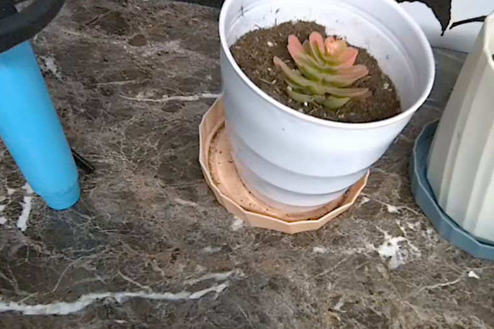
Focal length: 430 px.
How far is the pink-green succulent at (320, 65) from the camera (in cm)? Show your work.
Actual size ≈ 5.0 cm
Edge pixels: (309, 36), (337, 108)
Apparent size = √((337 − 309)² + (108 − 36)²) = 77 px
Distance = focal length × actual size / apparent size = 430 × 5.0 / 77 = 27.9 cm
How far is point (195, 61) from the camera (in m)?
0.401
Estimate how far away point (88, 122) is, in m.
0.344
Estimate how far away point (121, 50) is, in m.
0.393
